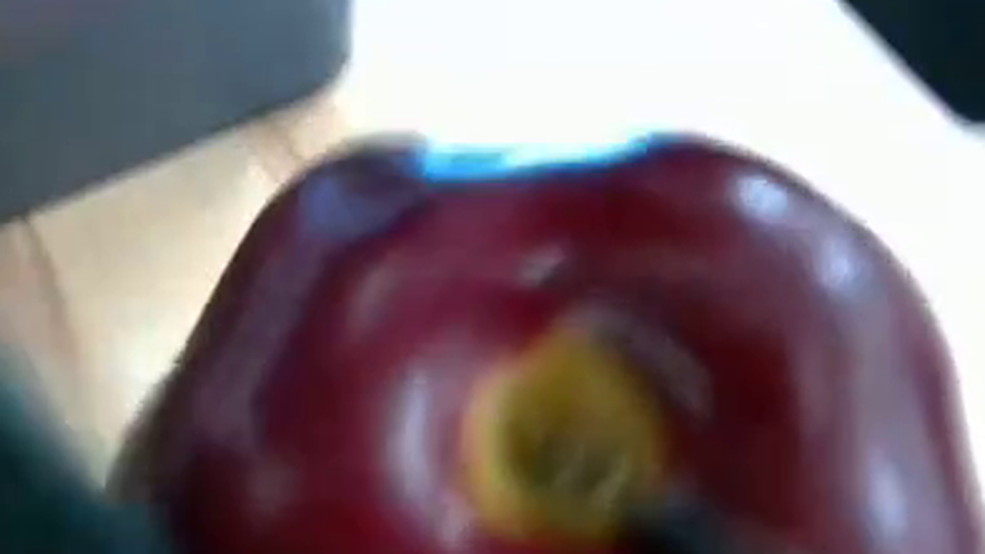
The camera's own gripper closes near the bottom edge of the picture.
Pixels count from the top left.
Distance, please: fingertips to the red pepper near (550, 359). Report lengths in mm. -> 51 mm
